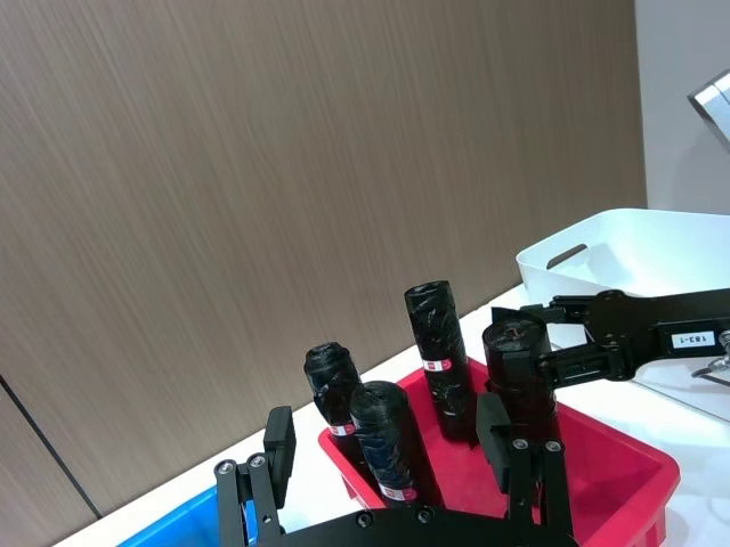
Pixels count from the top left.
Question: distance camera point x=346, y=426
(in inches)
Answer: 15.5 inches.

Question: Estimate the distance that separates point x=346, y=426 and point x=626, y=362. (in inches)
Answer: 9.0 inches.

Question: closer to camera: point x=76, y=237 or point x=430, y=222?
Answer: Point x=76, y=237.

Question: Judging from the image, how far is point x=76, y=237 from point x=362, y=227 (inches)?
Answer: 12.9 inches.

